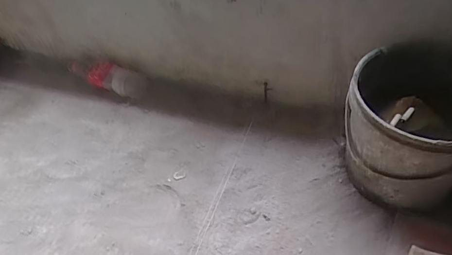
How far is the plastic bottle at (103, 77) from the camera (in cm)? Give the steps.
Opposite edges: (70, 62), (146, 91)
True size ≈ 18.4 cm
Size in pixels = sqrt((146 - 70)^2 + (91 - 62)^2) = 81 px
Focal length ≈ 380 px
Distance = focal length * true size / size in pixels = 380 * 18.4 / 81 = 86.3 cm
